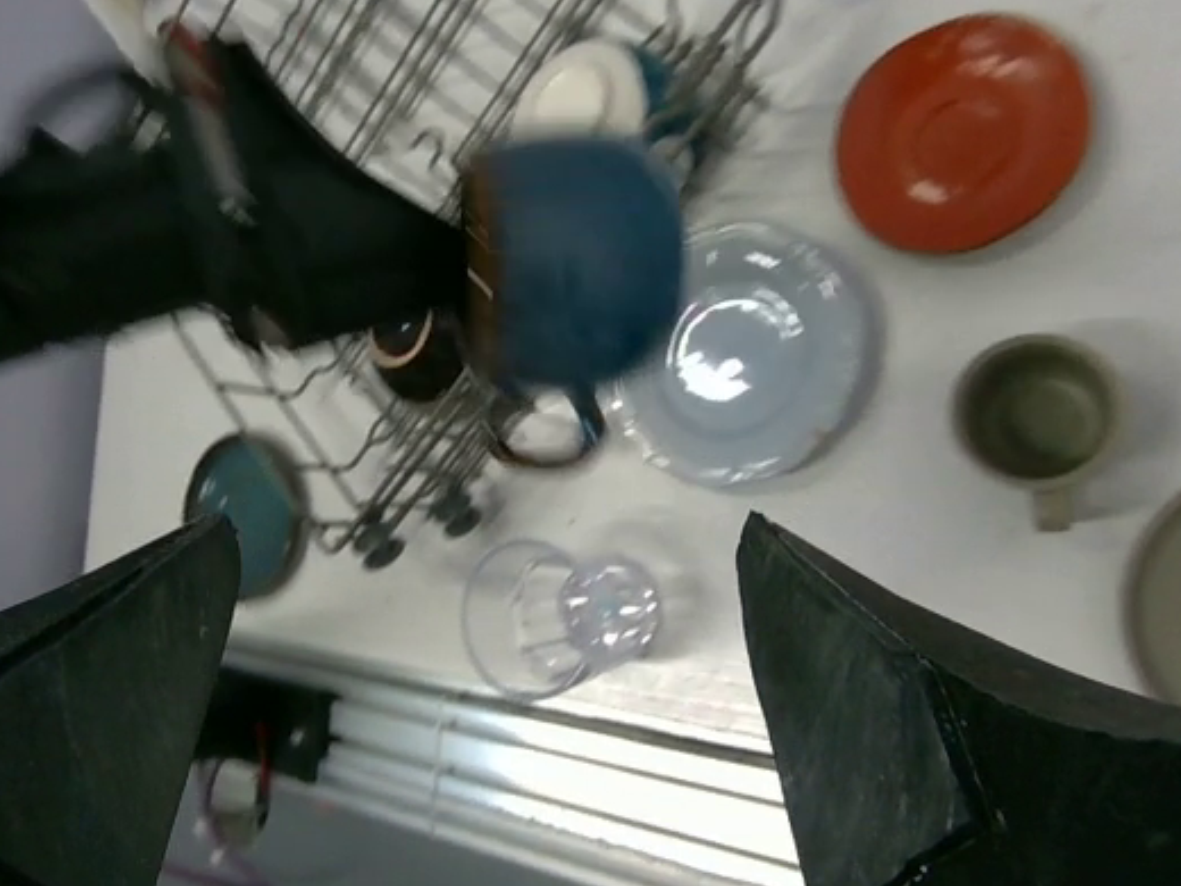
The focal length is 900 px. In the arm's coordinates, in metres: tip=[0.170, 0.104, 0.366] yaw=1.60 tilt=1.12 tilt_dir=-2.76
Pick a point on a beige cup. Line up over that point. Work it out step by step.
Beige cup: at (1034, 407)
Where the gripper would land: (932, 542)
Gap right in the image ≈ 0.050 m
Gap up in the image ≈ 0.064 m
Image right, in the arm's axes = (cos(yaw), sin(yaw)) = (cos(1.60), sin(1.60)) = (-0.029, 1.000)
Image up, in the arm's axes = (-sin(yaw), cos(yaw)) = (-1.000, -0.029)
Move = gap right × image right + gap up × image up = 0.050 × (-0.029, 1.000) + 0.064 × (-1.000, -0.029) = (-0.065, 0.048) m
New position = tip + move = (0.170, 0.104) + (-0.065, 0.048) = (0.105, 0.152) m
Distance to move = √((-0.065)² + 0.048²) = 0.081 m
Lined up before the move (within 0.02 m)? 0.081 ≥ 0.02, so no
